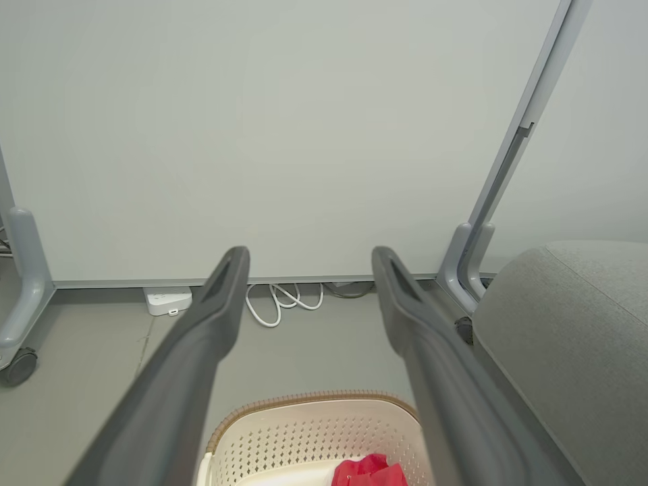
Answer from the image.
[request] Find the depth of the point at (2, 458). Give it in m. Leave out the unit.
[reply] 0.45
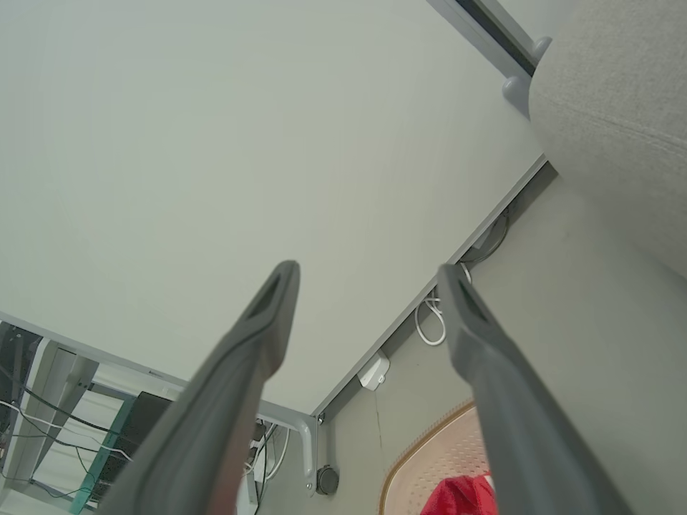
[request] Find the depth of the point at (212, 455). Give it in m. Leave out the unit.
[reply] 0.06
